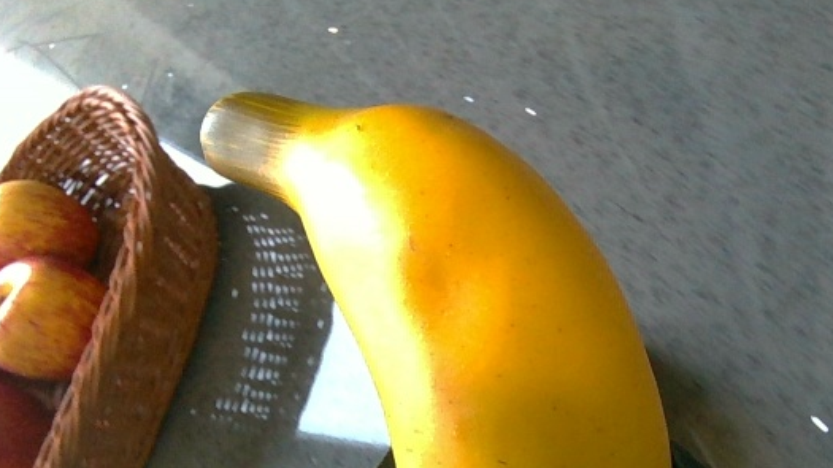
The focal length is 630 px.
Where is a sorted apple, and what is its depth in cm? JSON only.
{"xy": [38, 303], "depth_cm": 36.1}
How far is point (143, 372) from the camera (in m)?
0.360
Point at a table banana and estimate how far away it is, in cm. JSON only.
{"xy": [483, 306], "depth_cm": 7.9}
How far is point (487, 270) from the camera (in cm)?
8.0
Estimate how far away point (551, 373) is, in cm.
7.7
